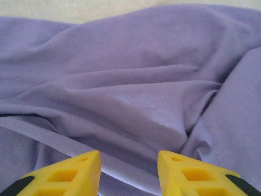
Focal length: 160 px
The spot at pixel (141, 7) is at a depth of 19.8 cm.
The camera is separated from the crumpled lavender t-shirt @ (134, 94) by 16.6 cm.
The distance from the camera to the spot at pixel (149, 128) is 16.3 cm.
